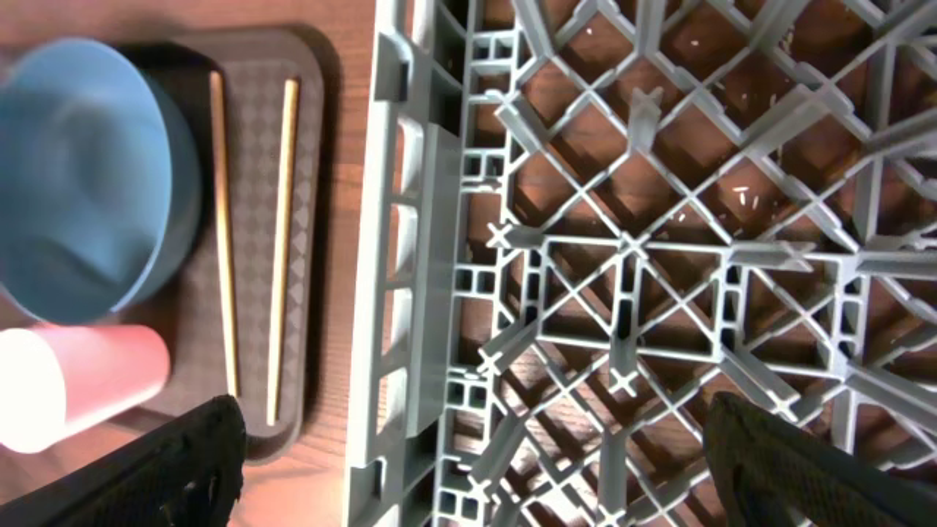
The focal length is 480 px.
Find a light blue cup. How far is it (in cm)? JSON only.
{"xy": [98, 160], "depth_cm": 38.7}
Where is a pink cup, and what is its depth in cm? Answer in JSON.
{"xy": [79, 372], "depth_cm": 29.6}
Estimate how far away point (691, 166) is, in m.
0.249
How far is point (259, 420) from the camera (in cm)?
34.2
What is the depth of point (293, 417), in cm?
33.1
